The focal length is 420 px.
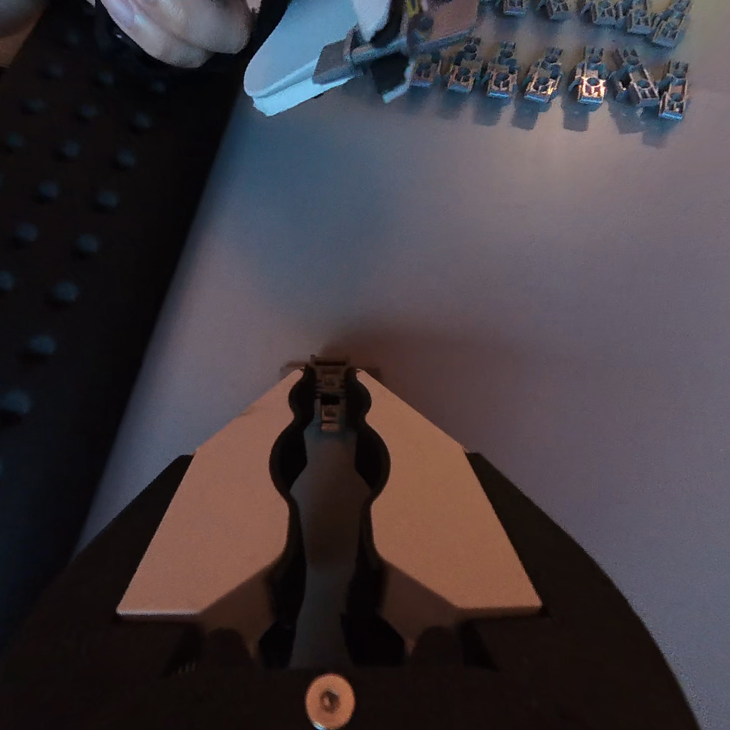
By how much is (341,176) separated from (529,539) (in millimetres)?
178

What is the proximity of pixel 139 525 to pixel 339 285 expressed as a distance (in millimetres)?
126

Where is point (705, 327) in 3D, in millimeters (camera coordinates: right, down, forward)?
(133, -13, 180)

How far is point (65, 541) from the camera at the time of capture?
124 mm

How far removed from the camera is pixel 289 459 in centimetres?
10.0

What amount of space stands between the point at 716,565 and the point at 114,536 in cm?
17.9

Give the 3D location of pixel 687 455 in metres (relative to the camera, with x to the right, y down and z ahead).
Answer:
(0.114, 0.033, 0.157)

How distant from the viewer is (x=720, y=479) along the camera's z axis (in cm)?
15.3

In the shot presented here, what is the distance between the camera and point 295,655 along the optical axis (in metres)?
0.121

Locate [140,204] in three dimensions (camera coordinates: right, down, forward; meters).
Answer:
(-0.090, -0.062, 0.167)

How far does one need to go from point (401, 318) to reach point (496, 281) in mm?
44

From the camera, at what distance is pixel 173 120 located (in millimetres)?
187

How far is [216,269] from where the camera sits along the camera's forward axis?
179 millimetres

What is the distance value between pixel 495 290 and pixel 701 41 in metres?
0.196

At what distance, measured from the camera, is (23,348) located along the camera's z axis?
0.136m

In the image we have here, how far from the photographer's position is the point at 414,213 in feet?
0.646

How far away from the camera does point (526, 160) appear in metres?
0.213
